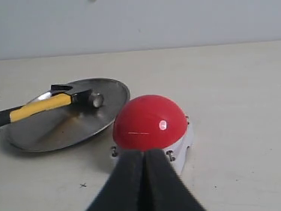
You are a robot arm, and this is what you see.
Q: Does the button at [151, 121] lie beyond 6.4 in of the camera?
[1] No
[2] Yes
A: 2
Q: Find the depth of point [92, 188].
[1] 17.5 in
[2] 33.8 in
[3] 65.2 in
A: 1
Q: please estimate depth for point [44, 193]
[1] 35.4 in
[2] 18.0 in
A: 2
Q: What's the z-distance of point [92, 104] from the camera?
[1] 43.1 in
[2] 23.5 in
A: 2
